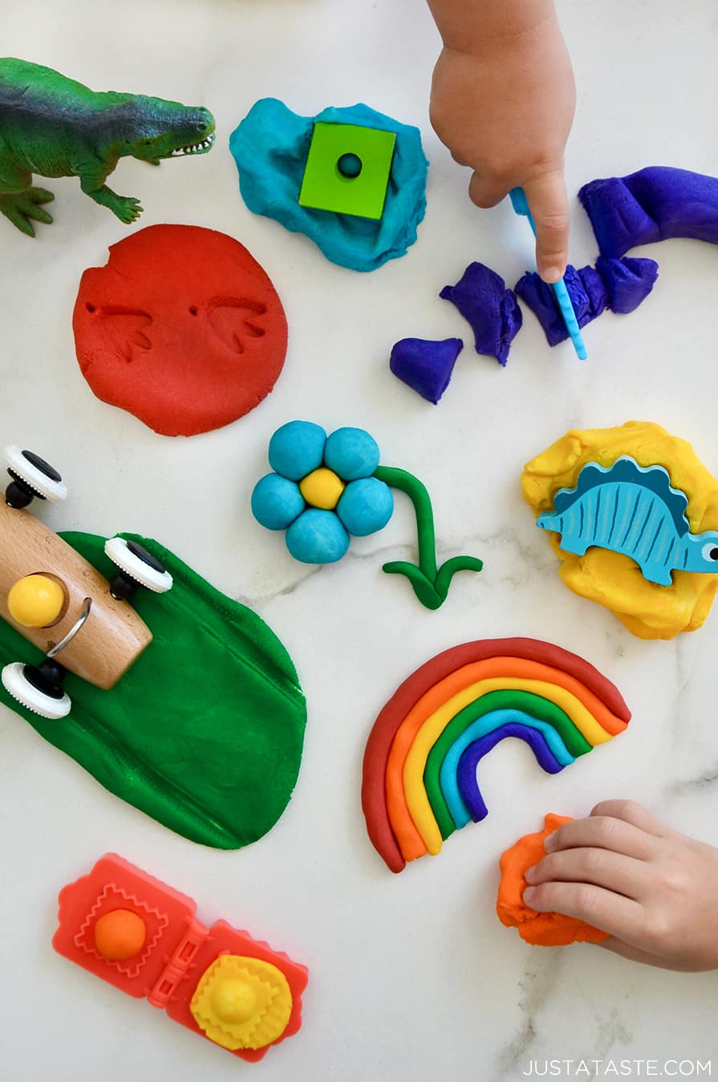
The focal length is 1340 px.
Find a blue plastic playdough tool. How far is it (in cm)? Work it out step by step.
Location: (554, 286)
Edges: (513, 188), (585, 359)
Size in pixels = sqrt((585 - 513)**2 + (359 - 188)**2) = 186 px
Actual size ~ 6.8 cm
Depth = focal length * actual size / size in pixels = 1340 * 6.8 / 186 = 49.0 cm
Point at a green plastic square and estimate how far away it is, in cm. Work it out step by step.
Location: (341, 185)
Edges: (326, 209), (371, 127)
Size in pixels = sqrt((371 - 326)**2 + (209 - 127)**2) = 94 px
Actual size ~ 3.4 cm
Depth = focal length * actual size / size in pixels = 1340 * 3.4 / 94 = 48.5 cm
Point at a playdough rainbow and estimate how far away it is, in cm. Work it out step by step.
Location: (468, 729)
Edges: (364, 807), (587, 662)
Size in pixels = sqrt((587 - 364)**2 + (807 - 662)**2) = 266 px
Actual size ~ 9.8 cm
Depth = focal length * actual size / size in pixels = 1340 * 9.8 / 266 = 49.4 cm
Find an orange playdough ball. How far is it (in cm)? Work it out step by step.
Location: (517, 906)
Edges: (517, 841), (556, 946)
Size in pixels = sqrt((556 - 517)**2 + (946 - 841)**2) = 112 px
Actual size ~ 4.0 cm
Depth = focal length * actual size / size in pixels = 1340 * 4.0 / 112 = 47.9 cm
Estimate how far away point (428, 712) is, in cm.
49.5
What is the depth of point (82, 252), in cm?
50.5
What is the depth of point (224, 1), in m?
0.51
